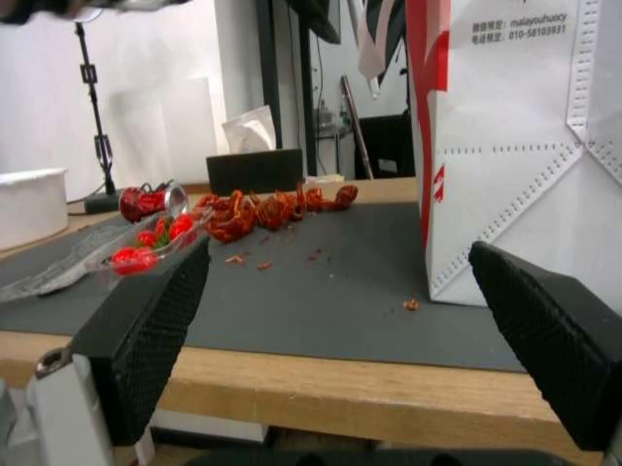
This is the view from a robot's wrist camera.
Can you estimate how far the point at (x=167, y=364) is from the point at (x=131, y=181), in cm?
107.0
Compute the depth of the point at (x=167, y=364) in camera coordinates. Measure in cm.
8.8
How far back from the lens is the point at (x=72, y=178), in cm?
104.6
For this photo, is the point at (x=340, y=159) or the point at (x=446, y=180) closer to the camera?
point at (x=446, y=180)
Depth estimate for the point at (x=131, y=181), please. Measure in cm.
100.0
Work out how far the point at (x=391, y=423) is from the camera's viewpoint. Measure in cm.
18.2
